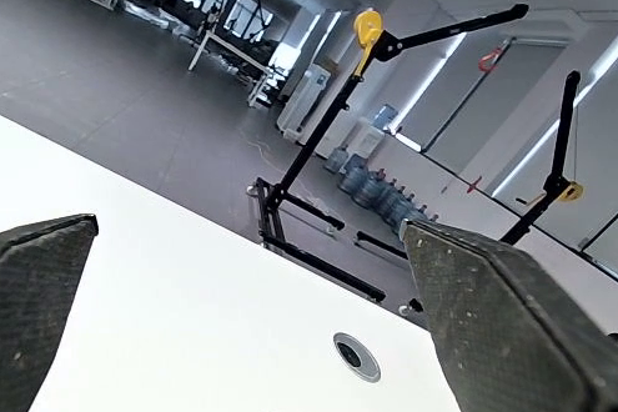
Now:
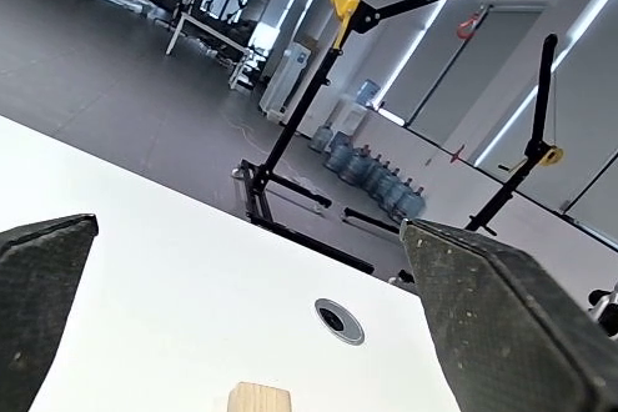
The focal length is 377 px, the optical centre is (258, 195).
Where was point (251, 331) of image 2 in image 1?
[274, 363]
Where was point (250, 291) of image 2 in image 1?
[272, 322]
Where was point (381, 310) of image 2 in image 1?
[396, 347]
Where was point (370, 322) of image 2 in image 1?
[385, 359]
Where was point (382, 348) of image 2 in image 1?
[400, 388]
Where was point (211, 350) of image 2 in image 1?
[237, 380]
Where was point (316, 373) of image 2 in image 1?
[334, 410]
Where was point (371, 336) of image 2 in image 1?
[388, 374]
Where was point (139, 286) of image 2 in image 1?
[172, 313]
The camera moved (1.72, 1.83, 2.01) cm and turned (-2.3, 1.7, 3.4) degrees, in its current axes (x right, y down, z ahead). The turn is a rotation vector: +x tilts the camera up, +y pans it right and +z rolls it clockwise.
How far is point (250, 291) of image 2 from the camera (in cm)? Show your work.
Match in image 1: (272, 322)
Lens distortion: small
With the camera's turn undone = (272, 322) rotated by (2.3, -1.7, -3.4) degrees = (268, 305)
Shift in x = 268 - 250 = 18 px
Pixels from centre = 268 - 258 = 10 px
Depth = (focal length * move right - pixels from centre * move ahead) / shift = (377 * 1.72 - 10 * 2.01) / 18 = (648.44 - 20.1) / 18 = 628.34 / 18 = 34.9 cm
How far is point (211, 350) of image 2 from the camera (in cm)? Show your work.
Match in image 1: (237, 380)
Lens distortion: small
With the camera's turn undone = (237, 380) rotated by (2.3, -1.7, -3.4) degrees = (237, 363)
Shift in x = 237 - 211 = 26 px
Pixels from centre = 237 - 258 = -21 px
Depth = (focal length * move right - pixels from centre * move ahead) / shift = (377 * 1.72 - (-21) * 2.01) / 26 = (648.44 - (-42.21)) / 26 = 690.65 / 26 = 26.6 cm
